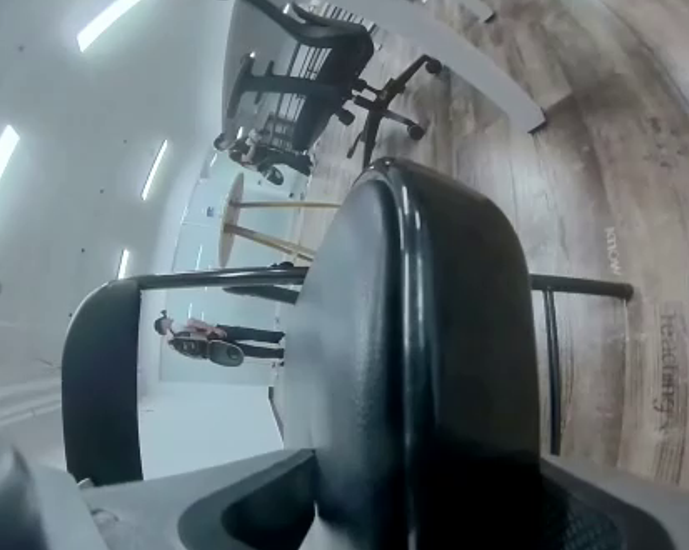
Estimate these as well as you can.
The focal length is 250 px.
[request] How far from the camera would you say the point at (272, 194) is?
[reply] approx. 19.9 feet
[request] Which one's nearer, the point at (257, 439) or the point at (648, 304)?
[reply] the point at (648, 304)
[request] What's the 3D distance the point at (648, 304) to the point at (272, 194)?
[reply] approx. 21.4 feet
[request] what depth is the point at (217, 455) at
[reply] approx. 6.7 feet
[request] Relative to the camera, is the point at (608, 277) farther off than the point at (212, 237)?
[reply] no
[request] Along the viewing direction, how far away is the point at (201, 449)?
[reply] approx. 7.0 feet
